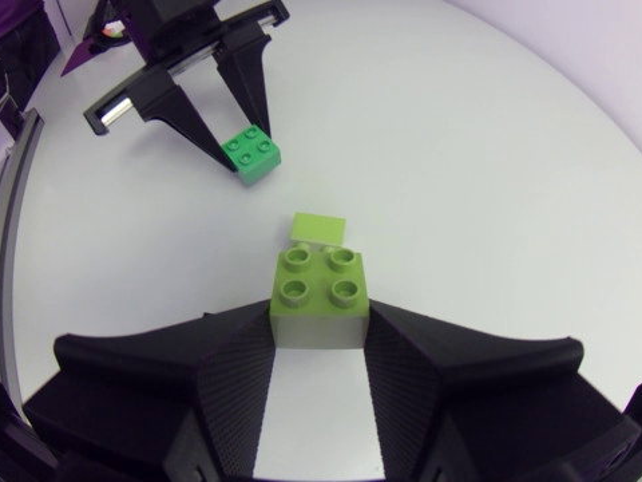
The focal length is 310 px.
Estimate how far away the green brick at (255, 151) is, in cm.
21.8
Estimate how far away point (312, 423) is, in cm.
15.0
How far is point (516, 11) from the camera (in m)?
0.409
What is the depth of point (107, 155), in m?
0.266
